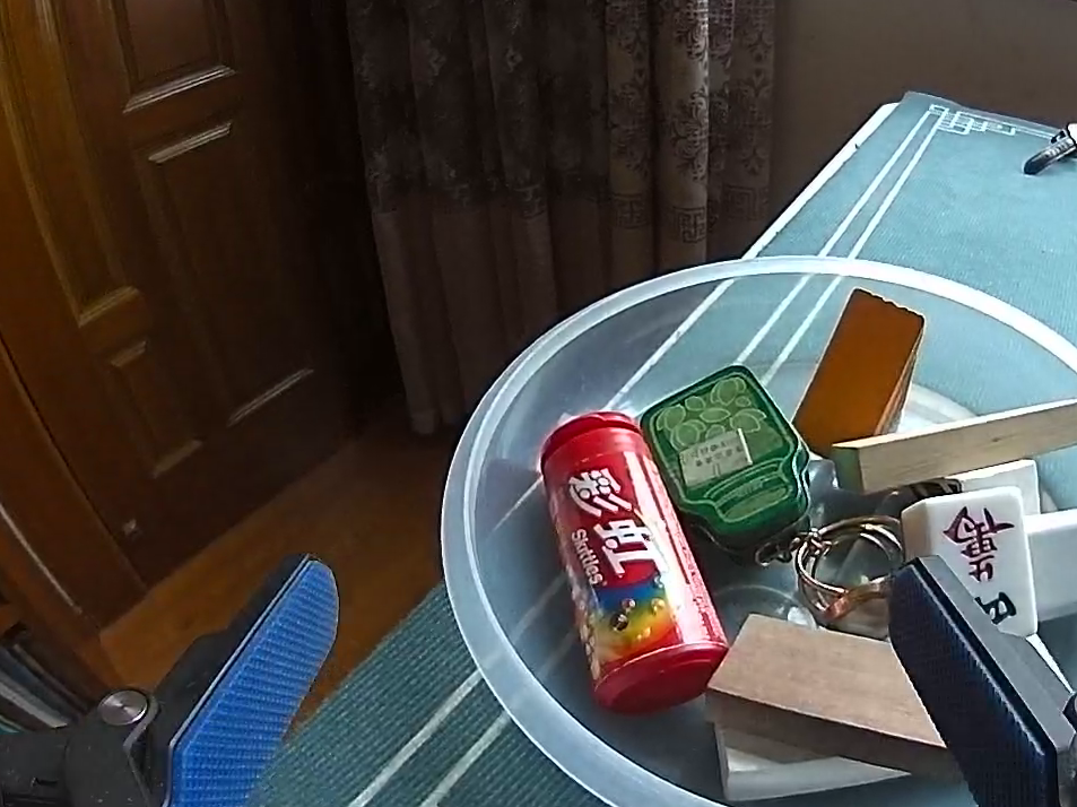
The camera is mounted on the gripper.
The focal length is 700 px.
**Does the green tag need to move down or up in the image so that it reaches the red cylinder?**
down

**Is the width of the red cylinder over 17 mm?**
yes

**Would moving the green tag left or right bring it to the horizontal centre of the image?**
left

